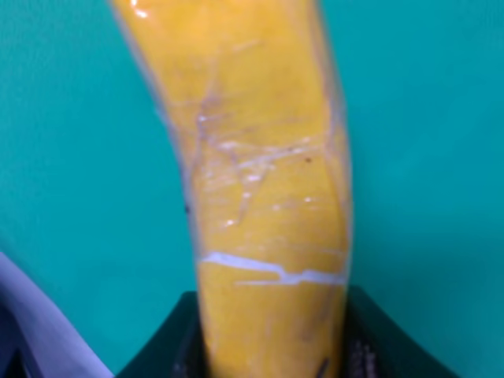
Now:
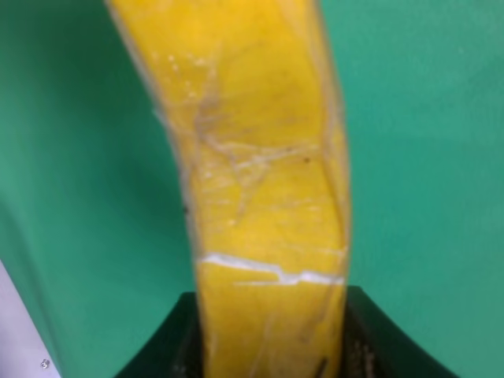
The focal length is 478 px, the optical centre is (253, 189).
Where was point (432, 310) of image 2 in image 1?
[452, 187]
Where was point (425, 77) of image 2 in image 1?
out of view
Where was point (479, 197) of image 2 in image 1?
[481, 27]
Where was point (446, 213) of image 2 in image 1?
[440, 63]
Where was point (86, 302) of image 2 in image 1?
[70, 269]
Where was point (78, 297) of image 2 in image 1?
[60, 266]
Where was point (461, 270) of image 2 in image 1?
[477, 129]
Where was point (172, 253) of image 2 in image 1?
[134, 200]
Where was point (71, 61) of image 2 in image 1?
out of view
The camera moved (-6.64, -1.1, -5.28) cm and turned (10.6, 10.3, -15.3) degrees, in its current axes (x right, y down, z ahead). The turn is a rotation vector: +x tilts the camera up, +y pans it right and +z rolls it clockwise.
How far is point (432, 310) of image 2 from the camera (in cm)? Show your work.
Same point in image 1: (452, 187)
Lens distortion: small
Corrected for the turn = (452, 187) rotated by (-10.6, -10.3, 15.3) degrees = (344, 314)
Parallax in x = 344 - 432 = -88 px
Pixels from centre = 344 - 253 = 91 px
Depth = (focal length * move right - pixels from centre * move ahead) / parallax = (478 * (-6.64) - 91 * (-5.28)) / (-88) = (-3173.92 - (-480.48)) / (-88) = -2693.44 / (-88) = 30.6 cm
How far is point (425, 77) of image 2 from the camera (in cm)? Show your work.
Same point in image 1: out of view, so can't triangulate
Depth ≈ 28.4 cm
